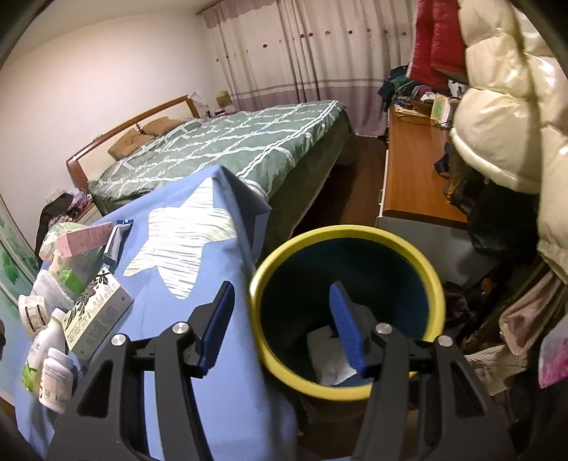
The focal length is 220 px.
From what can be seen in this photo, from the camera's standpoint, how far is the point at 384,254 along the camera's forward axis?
0.283m

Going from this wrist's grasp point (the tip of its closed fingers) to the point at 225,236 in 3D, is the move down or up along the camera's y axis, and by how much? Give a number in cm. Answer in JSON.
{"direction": "up", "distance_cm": 3.1}

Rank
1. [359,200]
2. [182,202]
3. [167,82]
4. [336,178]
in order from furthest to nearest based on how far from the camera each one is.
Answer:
[167,82], [336,178], [359,200], [182,202]

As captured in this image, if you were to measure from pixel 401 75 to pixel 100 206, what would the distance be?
3031mm

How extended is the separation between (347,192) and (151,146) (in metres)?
1.901

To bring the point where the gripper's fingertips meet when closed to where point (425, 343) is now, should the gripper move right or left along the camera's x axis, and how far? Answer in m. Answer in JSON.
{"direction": "right", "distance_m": 0.057}

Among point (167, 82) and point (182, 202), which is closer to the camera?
point (182, 202)

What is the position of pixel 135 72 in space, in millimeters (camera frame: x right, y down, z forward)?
(-1796, -1974, 1666)

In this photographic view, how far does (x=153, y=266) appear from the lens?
0.253 m

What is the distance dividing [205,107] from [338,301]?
3.510m

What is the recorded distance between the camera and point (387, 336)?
6.8cm

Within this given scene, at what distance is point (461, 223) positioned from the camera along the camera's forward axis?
1.344ft

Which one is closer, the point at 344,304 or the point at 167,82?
the point at 344,304

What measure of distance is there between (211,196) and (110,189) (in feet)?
5.106

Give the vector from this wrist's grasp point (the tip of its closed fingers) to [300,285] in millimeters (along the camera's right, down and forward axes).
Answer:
(29, 44, 196)

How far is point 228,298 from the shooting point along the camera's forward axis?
0.347 feet

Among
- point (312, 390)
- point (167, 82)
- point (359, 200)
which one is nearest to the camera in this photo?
point (312, 390)

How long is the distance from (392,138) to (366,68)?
186.7 cm

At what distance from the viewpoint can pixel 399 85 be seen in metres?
1.365

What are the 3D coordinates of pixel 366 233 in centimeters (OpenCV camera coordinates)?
(11.9, 0.2, 28.9)

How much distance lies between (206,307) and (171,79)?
10.832 ft

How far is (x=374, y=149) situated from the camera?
2.206 m

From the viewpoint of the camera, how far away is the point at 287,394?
0.570ft

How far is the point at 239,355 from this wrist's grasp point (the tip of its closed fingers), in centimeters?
7.5

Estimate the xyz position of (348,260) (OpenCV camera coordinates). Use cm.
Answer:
(10.1, 4.1, 31.7)

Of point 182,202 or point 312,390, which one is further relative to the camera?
point 182,202

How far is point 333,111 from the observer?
1.523 metres
